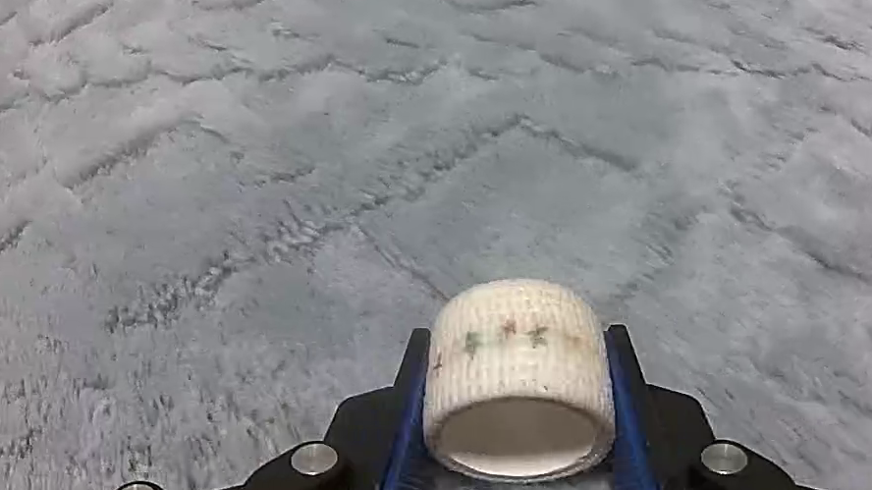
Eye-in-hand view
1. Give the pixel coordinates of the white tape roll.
(517,379)
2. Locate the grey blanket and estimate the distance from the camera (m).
(423,33), 0.194 m
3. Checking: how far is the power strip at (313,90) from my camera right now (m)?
This image doesn't seem to have a power strip in it.
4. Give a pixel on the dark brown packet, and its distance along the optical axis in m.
I don't see a dark brown packet.
